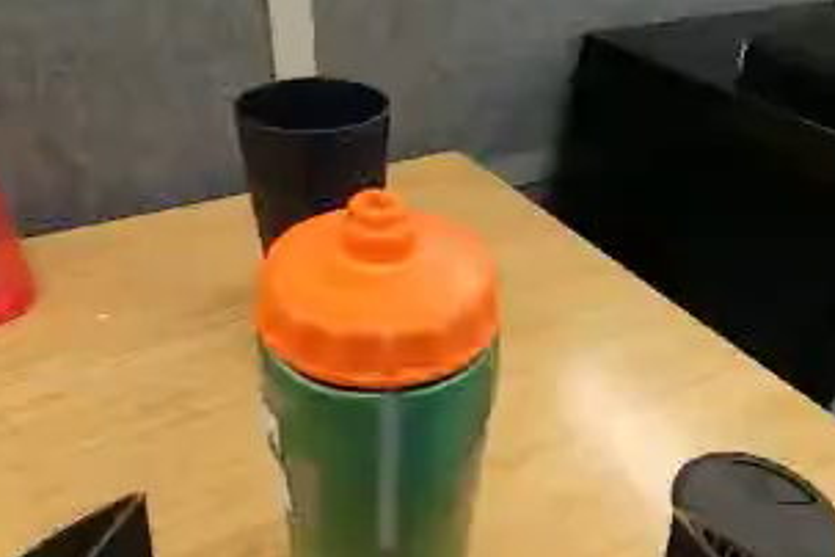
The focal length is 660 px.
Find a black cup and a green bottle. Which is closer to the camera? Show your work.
Black cup: pixel (307, 147), depth: about 34.4 cm
Green bottle: pixel (387, 514), depth: about 20.3 cm
Depths: 20.3 < 34.4
Answer: green bottle
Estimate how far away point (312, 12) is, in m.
0.598
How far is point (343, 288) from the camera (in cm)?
16.8
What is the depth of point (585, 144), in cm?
80.7
